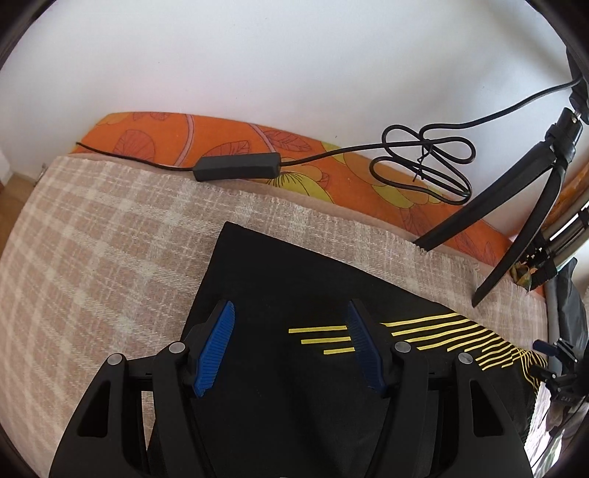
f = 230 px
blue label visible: N
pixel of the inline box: (237, 167)
